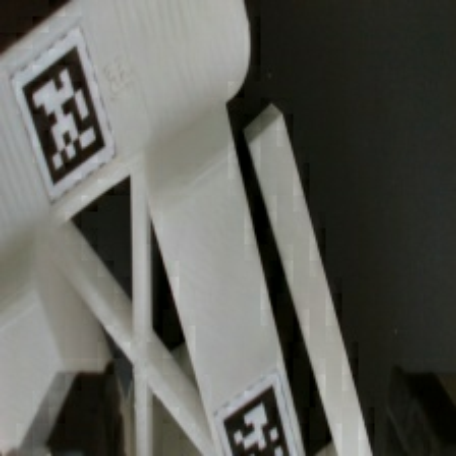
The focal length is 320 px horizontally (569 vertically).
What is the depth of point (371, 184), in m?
0.211
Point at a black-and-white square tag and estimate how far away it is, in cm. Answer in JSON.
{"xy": [58, 96], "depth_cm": 10.4}
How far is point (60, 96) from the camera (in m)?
0.104
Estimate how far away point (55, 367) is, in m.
0.107
